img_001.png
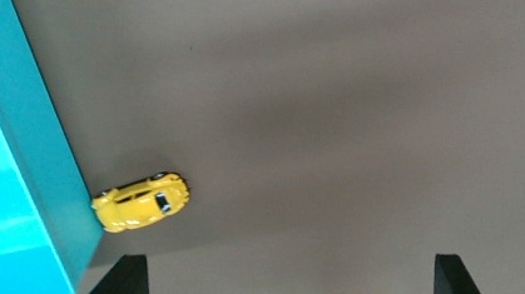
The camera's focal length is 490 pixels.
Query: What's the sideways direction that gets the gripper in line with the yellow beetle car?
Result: left
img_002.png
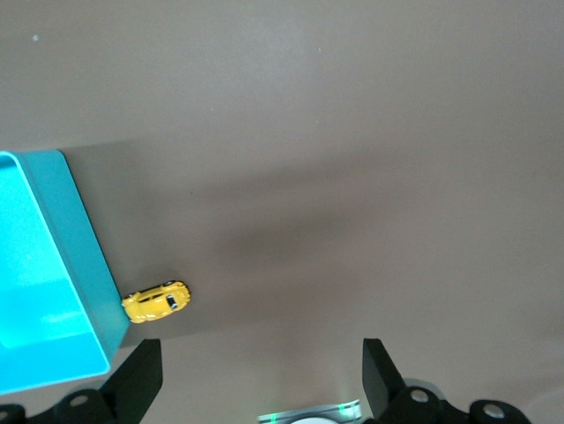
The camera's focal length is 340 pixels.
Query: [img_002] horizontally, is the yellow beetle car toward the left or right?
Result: left
